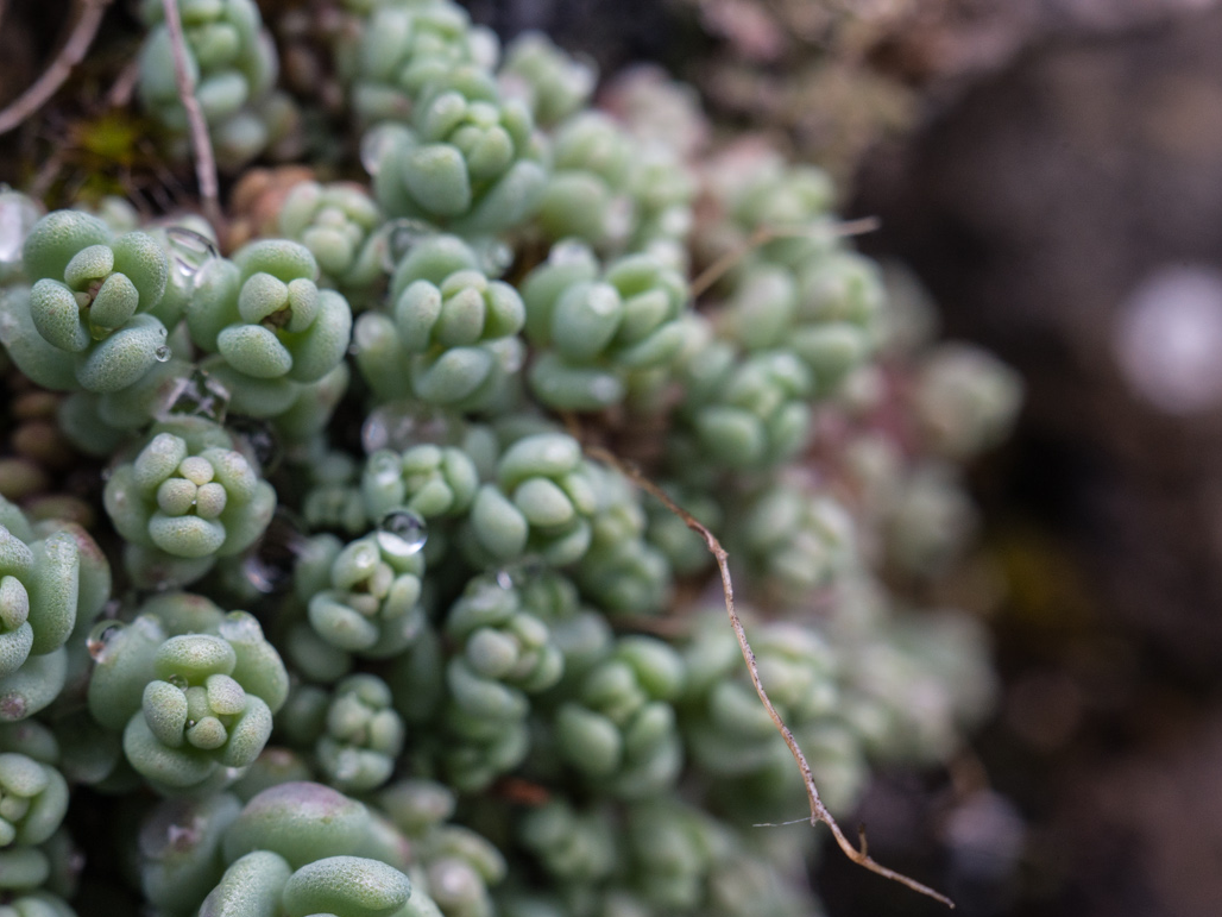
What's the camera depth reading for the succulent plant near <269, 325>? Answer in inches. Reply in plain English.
Relative to the camera, the succulent plant near <269, 325> sits at a depth of 2.4 inches.
